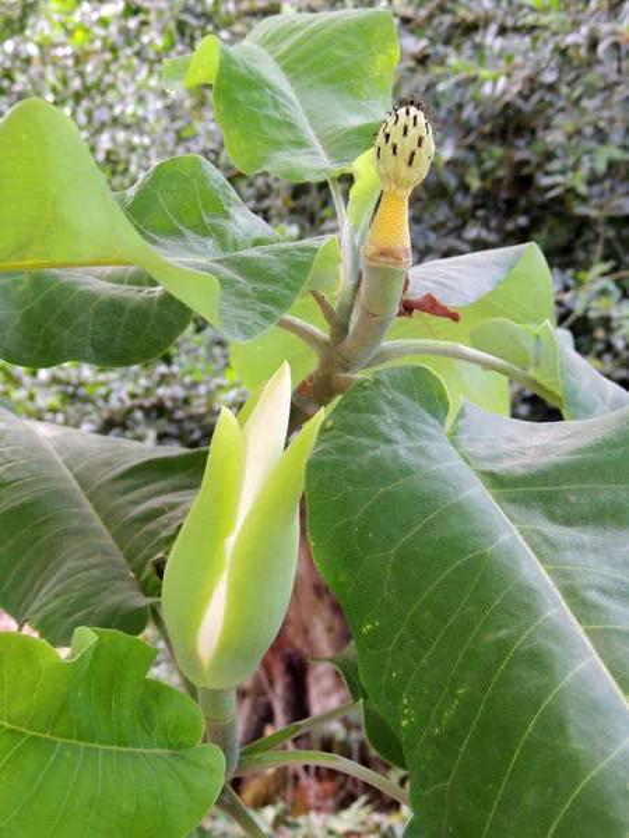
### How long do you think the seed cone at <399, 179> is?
0.056 m

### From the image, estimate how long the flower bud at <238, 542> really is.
0.112 m

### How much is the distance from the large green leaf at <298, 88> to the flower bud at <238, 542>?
0.271 m

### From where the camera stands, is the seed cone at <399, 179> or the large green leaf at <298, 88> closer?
the seed cone

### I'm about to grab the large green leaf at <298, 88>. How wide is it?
0.104 m

